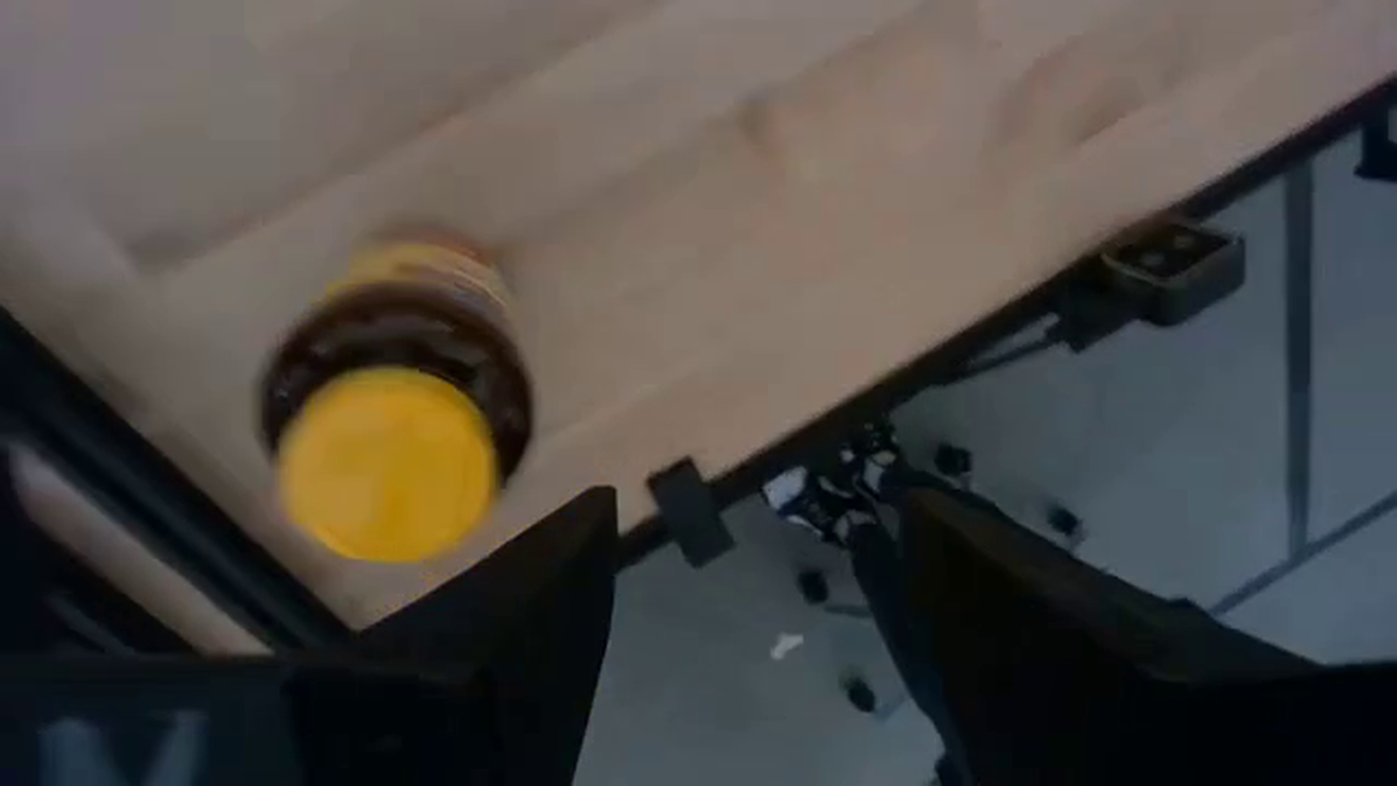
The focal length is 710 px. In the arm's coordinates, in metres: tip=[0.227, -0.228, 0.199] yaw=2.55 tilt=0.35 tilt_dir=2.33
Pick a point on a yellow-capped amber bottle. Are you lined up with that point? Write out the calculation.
Yellow-capped amber bottle: pixel (393, 429)
Going straight down, the gripper lands at: (560, 250)
Offset right in the image ~ -0.059 m
Offset up in the image ~ -0.009 m
Image right, in the arm's axes = (cos(yaw), sin(yaw)) = (cos(2.55), sin(2.55)) = (-0.830, 0.558)
Image up, in the arm's axes = (-sin(yaw), cos(yaw)) = (-0.558, -0.830)
Move = offset right * image right + offset up * image up = -0.059 * (-0.830, 0.558) + (-0.009) * (-0.558, -0.830) = (0.054, -0.025) m
New position = tip + move = (0.227, -0.228) + (0.054, -0.025) = (0.281, -0.253) m
Distance to move = sqrt(0.054**2 + (-0.025)**2) = 0.060 m
Lined up (within 0.02 m)? 0.060 >= 0.02, so no
